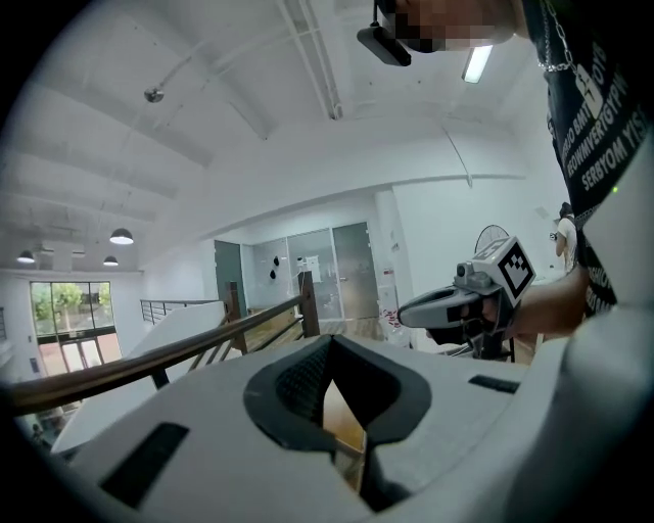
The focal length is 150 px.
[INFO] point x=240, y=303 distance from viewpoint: 151 in.
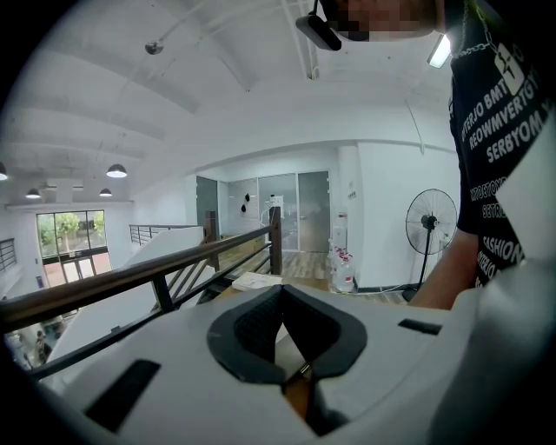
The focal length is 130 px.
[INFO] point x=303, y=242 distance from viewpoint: 157 in.
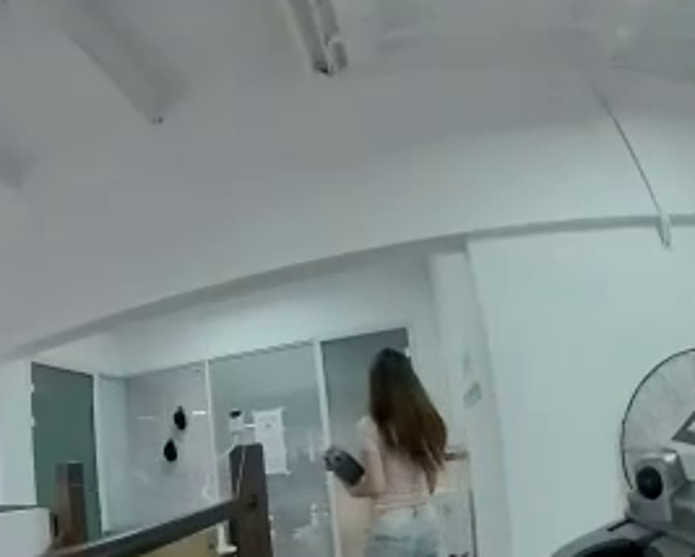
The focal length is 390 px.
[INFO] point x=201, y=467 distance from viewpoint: 150 in.
